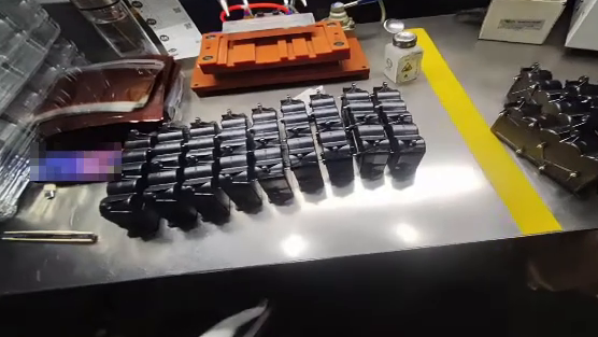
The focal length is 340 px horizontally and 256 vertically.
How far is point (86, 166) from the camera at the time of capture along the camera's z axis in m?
0.563

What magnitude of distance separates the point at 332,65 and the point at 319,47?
0.155 feet

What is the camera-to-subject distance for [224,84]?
654 mm

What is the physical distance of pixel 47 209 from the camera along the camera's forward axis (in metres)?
0.585

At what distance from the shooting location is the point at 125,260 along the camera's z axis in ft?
1.469

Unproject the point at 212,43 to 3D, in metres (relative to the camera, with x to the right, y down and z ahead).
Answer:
(-0.152, -0.299, 0.641)

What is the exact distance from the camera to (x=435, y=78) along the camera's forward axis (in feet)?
1.995

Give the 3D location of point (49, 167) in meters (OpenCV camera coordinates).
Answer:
(-0.375, -0.001, 0.559)

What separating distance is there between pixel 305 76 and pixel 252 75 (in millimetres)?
97

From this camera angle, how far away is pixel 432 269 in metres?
1.281

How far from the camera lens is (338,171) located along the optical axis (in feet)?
1.507

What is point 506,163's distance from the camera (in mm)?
455

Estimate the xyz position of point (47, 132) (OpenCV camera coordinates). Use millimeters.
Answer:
(-403, -77, 598)

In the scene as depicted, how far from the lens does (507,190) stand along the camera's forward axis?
0.427m
